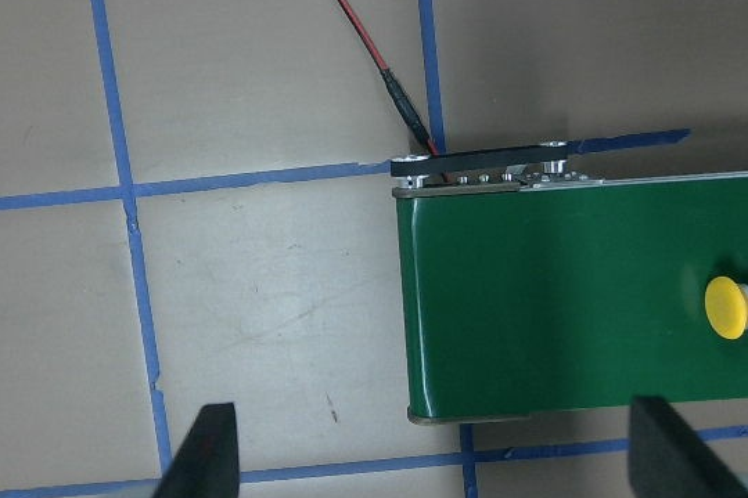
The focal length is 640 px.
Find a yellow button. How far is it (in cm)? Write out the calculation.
Pixel: (729, 313)
Opposite edges: (718, 277), (738, 337)
Size in pixels = sqrt((738 - 718)**2 + (337 - 277)**2) = 63 px
Real size ~ 3.9 cm
Depth = focal length * real size / size in pixels = 640 * 3.9 / 63 = 39.6 cm
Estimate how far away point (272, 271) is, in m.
0.50
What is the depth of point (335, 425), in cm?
51.8
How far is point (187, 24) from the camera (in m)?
0.48
